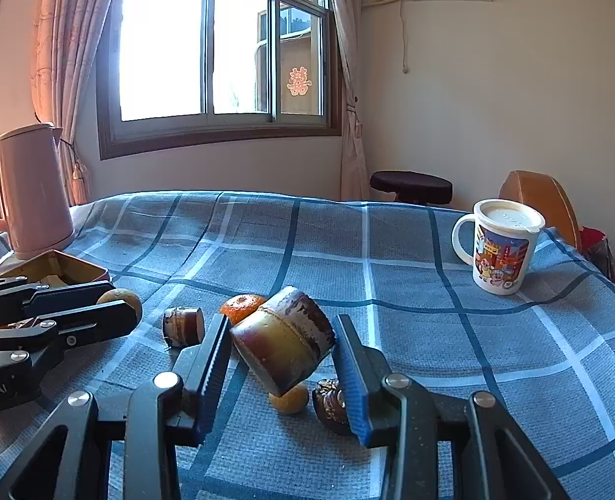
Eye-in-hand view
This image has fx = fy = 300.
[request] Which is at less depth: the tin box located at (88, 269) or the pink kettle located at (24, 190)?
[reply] The tin box
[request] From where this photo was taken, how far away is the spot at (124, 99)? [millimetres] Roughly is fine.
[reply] 1064mm
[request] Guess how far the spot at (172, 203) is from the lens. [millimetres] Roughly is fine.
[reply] 477mm
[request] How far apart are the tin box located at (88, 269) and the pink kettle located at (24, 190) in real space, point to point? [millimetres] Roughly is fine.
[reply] 264mm
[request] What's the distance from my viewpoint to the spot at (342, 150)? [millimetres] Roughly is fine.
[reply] 2399mm
